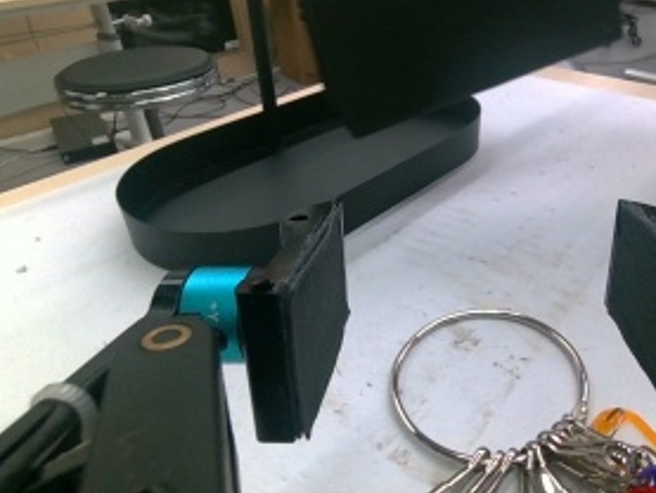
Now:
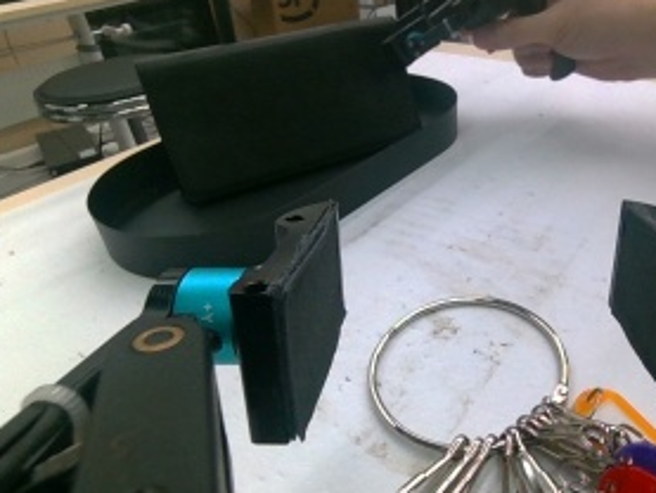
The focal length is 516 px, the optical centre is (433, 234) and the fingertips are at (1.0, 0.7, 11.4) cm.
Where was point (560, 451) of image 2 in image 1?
[580, 468]
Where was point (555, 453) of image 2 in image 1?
[575, 470]
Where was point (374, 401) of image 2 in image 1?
[395, 408]
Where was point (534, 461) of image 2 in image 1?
[553, 476]
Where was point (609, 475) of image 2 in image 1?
out of view
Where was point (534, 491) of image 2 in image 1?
out of view
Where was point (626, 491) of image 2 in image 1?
out of view
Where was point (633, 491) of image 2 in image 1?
out of view
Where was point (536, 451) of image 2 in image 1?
[556, 467]
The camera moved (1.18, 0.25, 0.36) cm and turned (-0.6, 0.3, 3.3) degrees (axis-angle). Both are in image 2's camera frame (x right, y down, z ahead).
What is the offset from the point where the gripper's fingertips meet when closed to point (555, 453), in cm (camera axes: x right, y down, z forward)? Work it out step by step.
In image 1: (575, 470)
Lens distortion: small
Without the rotation = (575, 470) rotated by (0.6, -0.3, -3.3) degrees = (585, 455)
Shift in x = 585 − 555 = 30 px
Pixels from centre = 585 − 433 = 152 px
Depth = (focal length × move right − pixels from centre × move ahead) / shift = (516 × 1.18 − 152 × 0.36) / 30 = (608.88 − 54.72) / 30 = 554.16 / 30 = 18.5 cm
Right of the camera = (x − centre x) × depth / focal length = (555 − 433) × 18.5 / 516 = 4.4 cm
Down from the camera = (y − centre y) × depth / focal length = (453 − 234) × 18.5 / 516 = 7.9 cm
From the fingertips = (right, down, depth) − fingertips = (4.4, 7.9, 18.5) − (1.0, 0.7, 11.4) = (3.4, 7.2, 7.1) cm
Would the fingertips close on that exact spot? no
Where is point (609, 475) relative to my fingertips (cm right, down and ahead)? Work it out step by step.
In image 1: out of view, so can't triangulate
Depth ≈ 16.1 cm
Right of the camera = (x − centre x) × depth / focal length = (609 − 433) × 16.1 / 516 = 5.5 cm
Down from the camera = (y − centre y) × depth / focal length = (475 − 234) × 16.1 / 516 = 7.5 cm
From the fingertips = (right, down, depth) − fingertips = (5.5, 7.5, 16.1) − (1.0, 0.7, 11.4) = (4.5, 6.8, 4.7) cm
Would the fingertips close on that exact spot? no
